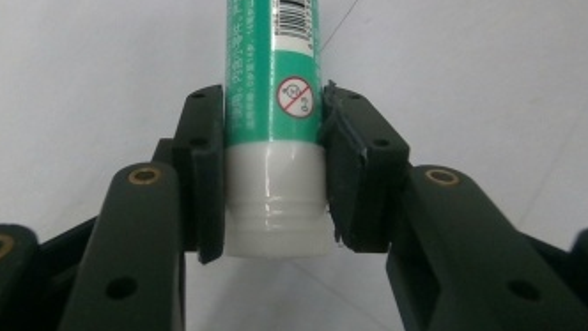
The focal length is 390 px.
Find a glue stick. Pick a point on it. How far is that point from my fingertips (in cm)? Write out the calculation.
Where the fingertips would meet: pixel (263, 139), depth ≈ 10.8 cm
Glue stick: pixel (271, 50), depth ≈ 8.5 cm
Ahead = object depth - fingertip depth = 8.5 - 10.8 = -2.3 cm
Right of the fingertips ≈ 0.1 cm
Down from the fingertips ≈ -1.9 cm
Straight-line distance = √(ahead² + right² + down²) = √((-2.3)² + 0.1² + (-1.9)²) = 3.0 cm
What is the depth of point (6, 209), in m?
0.142
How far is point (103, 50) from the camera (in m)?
0.156
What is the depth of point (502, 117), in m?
0.142
